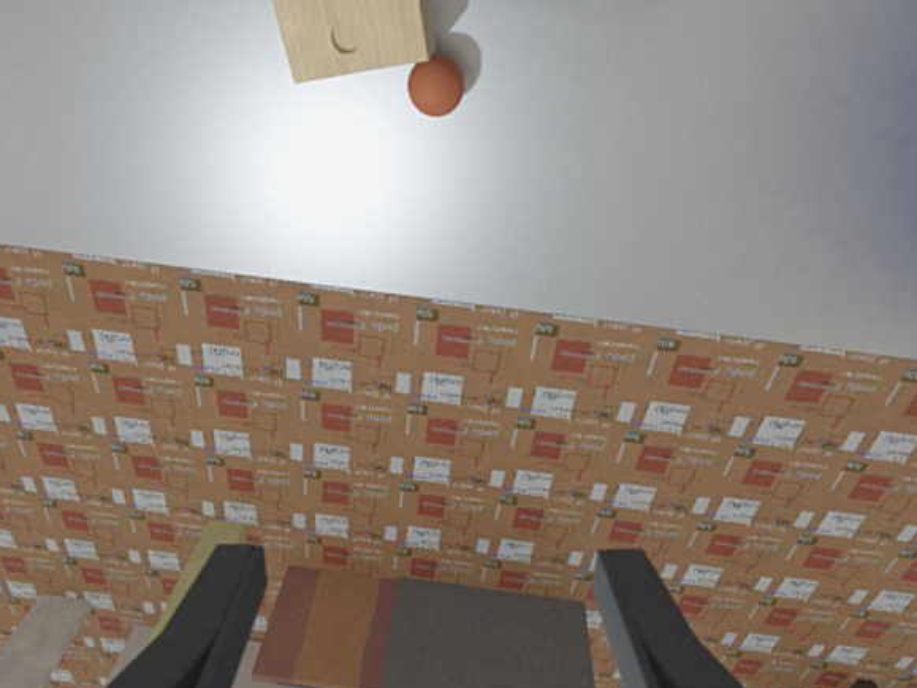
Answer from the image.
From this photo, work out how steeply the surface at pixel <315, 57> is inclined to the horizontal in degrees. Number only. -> 0
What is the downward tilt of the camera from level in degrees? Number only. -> 58
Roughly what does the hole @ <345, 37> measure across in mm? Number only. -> 18
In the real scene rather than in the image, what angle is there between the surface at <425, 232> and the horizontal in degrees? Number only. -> 0
